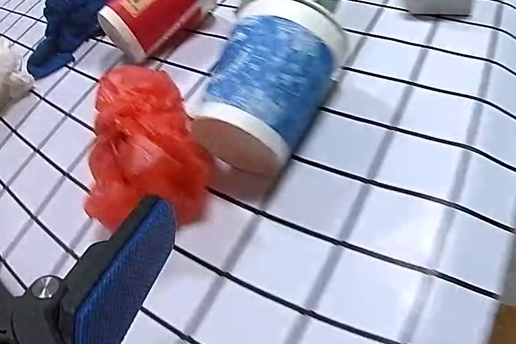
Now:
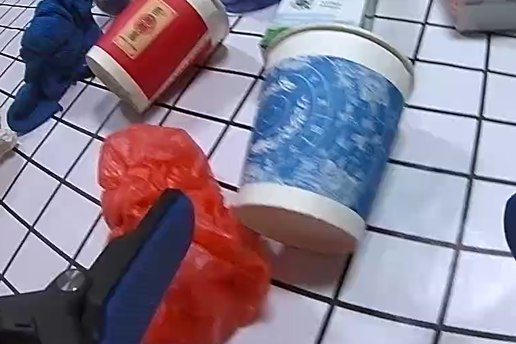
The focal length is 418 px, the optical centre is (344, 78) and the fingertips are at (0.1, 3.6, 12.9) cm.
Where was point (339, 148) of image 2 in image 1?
[269, 82]
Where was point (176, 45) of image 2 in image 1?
[171, 10]
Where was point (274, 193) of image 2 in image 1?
[216, 109]
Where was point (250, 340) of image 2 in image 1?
[189, 235]
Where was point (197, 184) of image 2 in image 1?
[168, 110]
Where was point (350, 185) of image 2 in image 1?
[274, 110]
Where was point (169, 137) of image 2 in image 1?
[152, 74]
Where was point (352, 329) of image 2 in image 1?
[270, 235]
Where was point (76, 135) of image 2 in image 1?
[83, 80]
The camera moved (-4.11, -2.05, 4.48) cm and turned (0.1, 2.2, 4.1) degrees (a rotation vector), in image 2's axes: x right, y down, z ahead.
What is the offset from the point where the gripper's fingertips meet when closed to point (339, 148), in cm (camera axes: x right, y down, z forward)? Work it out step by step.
Match in image 1: (269, 82)
Lens distortion: small
With the camera's turn undone = (269, 82) rotated by (-0.1, -2.2, -4.1) degrees = (253, 89)
Disparity in x = 253 - 339 = -86 px
Pixels from centre = 253 - 344 = -91 px
Depth = (focal length * move right - pixels from centre * move ahead) / disparity = (418 * (-4.11) - (-91) * 4.48) / (-86) = (-1717.98 - (-407.68)) / (-86) = -1310.3 / (-86) = 15.2 cm
Right of the camera = (x - centre x) * depth / focal length = (339 - 344) * 15.2 / 418 = -0.2 cm
Down from the camera = (y - centre y) * depth / focal length = (148 - 78) * 15.2 / 418 = 2.5 cm
From the fingertips = (right, down, depth) - fingertips = (-0.2, 2.5, 15.2) - (0.1, 3.6, 12.9) = (-0.3, -1.1, 2.3) cm
Between the fingers? no
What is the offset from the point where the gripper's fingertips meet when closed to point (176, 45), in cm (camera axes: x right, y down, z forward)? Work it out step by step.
Match in image 1: (171, 10)
Lens distortion: too large to triangulate
Depth by eye ≈ 23.4 cm
Right of the camera ≈ -10.0 cm
Down from the camera ≈ -2.0 cm
From the fingertips = (right, down, depth) - fingertips = (-10.0, -2.0, 23.4) - (0.1, 3.6, 12.9) = (-10.1, -5.6, 10.5) cm
Between the fingers? no
